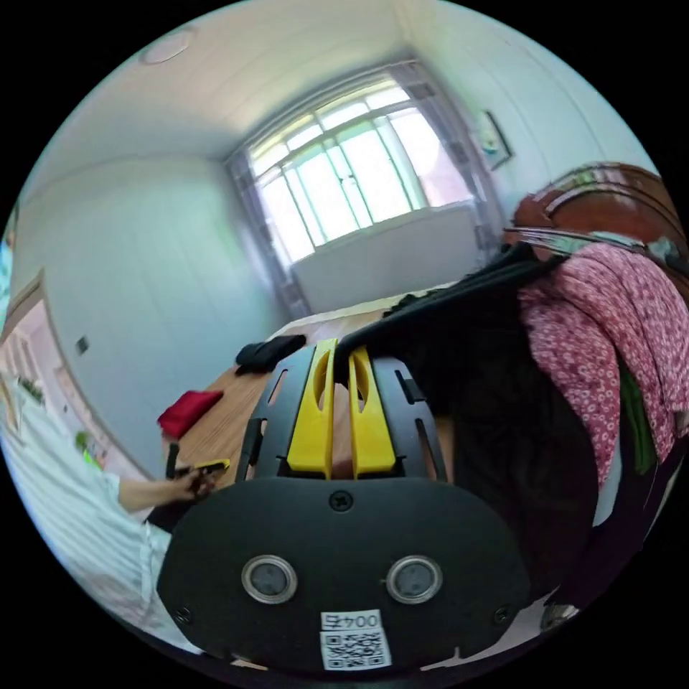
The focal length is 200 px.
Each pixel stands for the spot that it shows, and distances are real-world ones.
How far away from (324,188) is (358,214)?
0.690 metres

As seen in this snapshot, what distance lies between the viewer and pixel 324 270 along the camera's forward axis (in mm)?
3010

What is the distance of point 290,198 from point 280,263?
1.108 m

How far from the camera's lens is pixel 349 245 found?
2.686 metres

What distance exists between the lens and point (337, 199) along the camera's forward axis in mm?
2455

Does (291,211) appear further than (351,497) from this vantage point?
Yes

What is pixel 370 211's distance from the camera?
7.809 feet

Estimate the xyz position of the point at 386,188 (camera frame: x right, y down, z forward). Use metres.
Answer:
(0.599, -2.145, 2.137)

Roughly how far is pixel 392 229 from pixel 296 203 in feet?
5.204

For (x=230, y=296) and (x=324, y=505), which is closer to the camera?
(x=324, y=505)

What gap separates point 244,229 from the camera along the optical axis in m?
2.829

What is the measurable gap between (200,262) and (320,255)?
179.5 centimetres

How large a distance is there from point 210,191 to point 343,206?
2244mm

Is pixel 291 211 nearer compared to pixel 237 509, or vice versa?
pixel 237 509

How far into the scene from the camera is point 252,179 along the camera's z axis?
2.501 metres

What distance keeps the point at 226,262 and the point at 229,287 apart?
411 millimetres

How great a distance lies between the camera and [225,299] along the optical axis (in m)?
2.596

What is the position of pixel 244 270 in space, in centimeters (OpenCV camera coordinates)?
(-155.1, -127.0, 285.5)

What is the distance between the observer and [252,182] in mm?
2529

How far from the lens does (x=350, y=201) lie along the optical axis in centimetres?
239.9

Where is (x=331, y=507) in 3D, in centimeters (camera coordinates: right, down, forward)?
(-0.3, 4.2, 4.4)
